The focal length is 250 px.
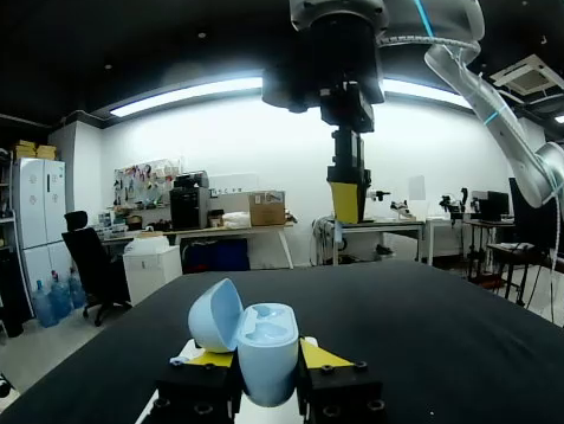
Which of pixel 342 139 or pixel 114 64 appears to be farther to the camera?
pixel 114 64

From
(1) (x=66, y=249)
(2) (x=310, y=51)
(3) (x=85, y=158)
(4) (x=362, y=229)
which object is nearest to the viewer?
(2) (x=310, y=51)

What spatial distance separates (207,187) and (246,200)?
49.9 cm

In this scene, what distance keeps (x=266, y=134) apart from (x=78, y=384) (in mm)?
3199

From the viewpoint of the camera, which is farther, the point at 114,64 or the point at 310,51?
the point at 114,64

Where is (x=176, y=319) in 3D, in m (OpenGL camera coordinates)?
(-0.171, -0.169, -0.350)

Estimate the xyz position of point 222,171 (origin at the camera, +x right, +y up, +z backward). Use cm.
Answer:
(-74.6, 53.3, -310.6)

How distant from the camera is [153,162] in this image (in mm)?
3085

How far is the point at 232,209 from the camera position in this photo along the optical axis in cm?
300.3

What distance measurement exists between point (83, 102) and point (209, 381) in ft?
13.833

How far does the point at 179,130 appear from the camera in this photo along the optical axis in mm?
3142

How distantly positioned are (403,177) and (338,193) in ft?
10.867

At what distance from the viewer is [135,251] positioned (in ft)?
6.273

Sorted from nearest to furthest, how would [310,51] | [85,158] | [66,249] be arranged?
[310,51]
[66,249]
[85,158]

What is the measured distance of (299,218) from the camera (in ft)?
10.090

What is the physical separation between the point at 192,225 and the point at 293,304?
7.782 ft

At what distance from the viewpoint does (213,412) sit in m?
0.054

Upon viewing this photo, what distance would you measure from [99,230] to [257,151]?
2.341m

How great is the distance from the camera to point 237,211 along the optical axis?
299.9 centimetres

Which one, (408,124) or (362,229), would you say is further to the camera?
(408,124)

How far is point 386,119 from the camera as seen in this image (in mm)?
3116

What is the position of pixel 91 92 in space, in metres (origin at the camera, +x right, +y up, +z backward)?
(-2.754, 1.914, -2.599)

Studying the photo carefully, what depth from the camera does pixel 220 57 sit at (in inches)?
103.90
